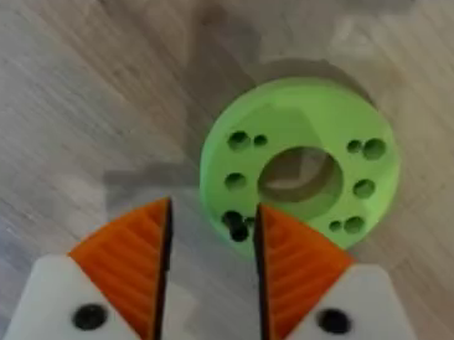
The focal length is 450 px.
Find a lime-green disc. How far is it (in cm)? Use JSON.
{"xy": [294, 113], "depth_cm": 18.6}
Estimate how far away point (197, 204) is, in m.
0.227
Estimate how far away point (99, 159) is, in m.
0.215
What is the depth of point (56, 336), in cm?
13.4
